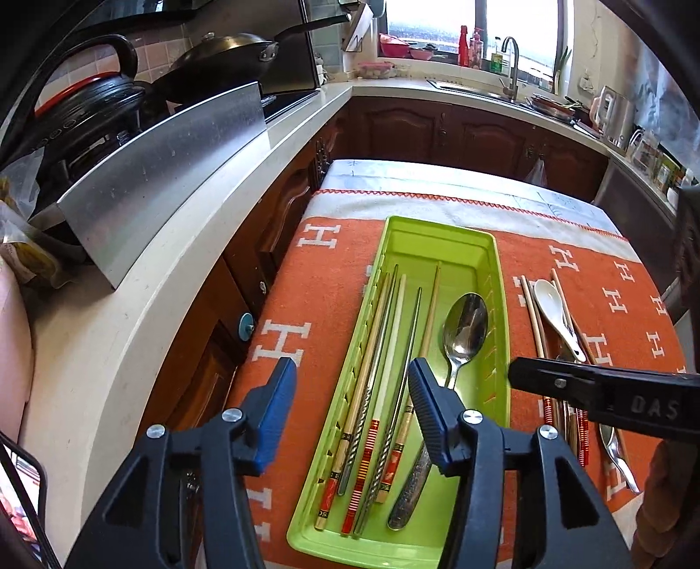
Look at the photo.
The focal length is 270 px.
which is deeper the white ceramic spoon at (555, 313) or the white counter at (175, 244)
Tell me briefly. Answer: The more distant is the white ceramic spoon.
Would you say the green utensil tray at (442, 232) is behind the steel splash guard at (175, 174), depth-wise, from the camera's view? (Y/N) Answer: Y.
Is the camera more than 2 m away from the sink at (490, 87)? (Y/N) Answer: N.
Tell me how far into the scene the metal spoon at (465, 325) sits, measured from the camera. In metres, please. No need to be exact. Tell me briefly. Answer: Close to 0.21 m.
